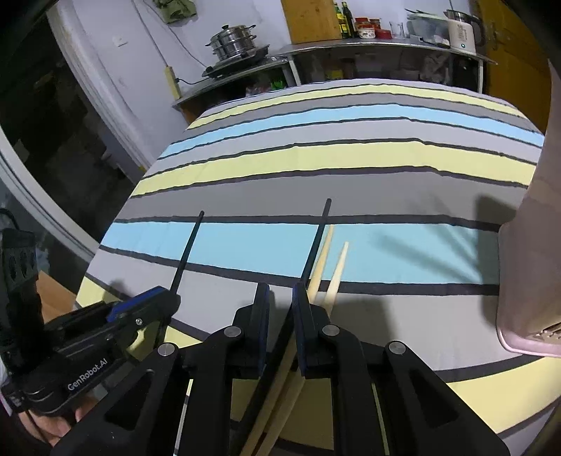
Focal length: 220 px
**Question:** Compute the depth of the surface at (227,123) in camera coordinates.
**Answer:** 34.5 centimetres

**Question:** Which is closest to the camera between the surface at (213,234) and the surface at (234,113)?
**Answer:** The surface at (213,234)

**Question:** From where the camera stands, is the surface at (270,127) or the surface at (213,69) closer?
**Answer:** The surface at (270,127)

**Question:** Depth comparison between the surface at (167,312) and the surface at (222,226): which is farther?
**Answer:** The surface at (222,226)

